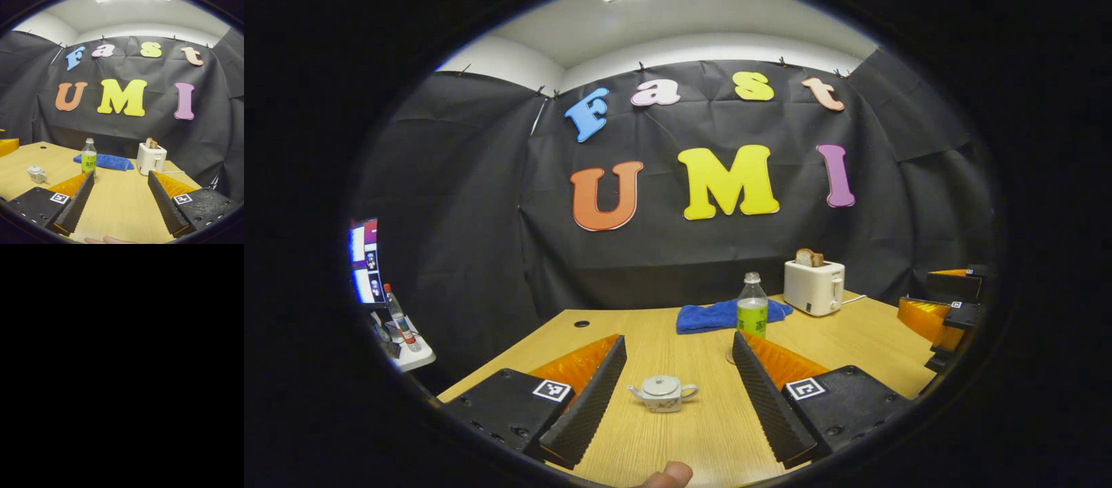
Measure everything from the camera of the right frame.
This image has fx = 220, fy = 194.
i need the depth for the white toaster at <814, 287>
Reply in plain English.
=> I'd estimate 19.4 inches.
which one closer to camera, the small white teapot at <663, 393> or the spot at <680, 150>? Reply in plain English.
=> The small white teapot at <663, 393> is in front.
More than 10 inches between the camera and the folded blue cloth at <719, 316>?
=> Yes.
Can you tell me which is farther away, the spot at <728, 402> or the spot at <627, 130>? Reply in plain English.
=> Probably the spot at <627, 130>.
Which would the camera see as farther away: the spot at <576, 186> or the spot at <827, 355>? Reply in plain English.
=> That's the spot at <576, 186>.
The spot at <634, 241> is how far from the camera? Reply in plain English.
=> Somewhere near 29.4 inches.
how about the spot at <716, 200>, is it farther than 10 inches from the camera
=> Yes.
